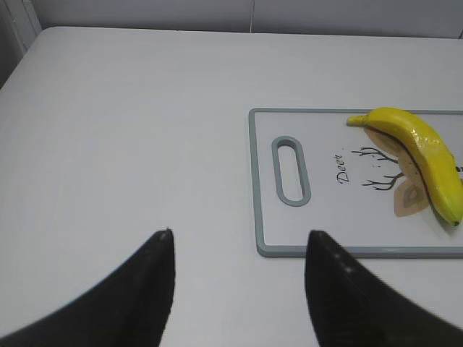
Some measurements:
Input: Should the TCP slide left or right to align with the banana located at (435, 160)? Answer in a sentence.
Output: Relative to the gripper, the banana located at (435, 160) is on the right.
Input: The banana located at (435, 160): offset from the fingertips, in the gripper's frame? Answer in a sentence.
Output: The hand-frame displacement from the fingertips to the banana located at (435, 160) is 23.3cm to the right, 7.2cm down and 29.4cm forward.
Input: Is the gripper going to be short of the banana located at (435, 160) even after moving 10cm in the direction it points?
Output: yes
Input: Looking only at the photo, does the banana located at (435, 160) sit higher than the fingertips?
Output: Yes.
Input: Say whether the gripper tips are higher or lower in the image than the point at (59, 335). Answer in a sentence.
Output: The gripper tips are higher in the image.
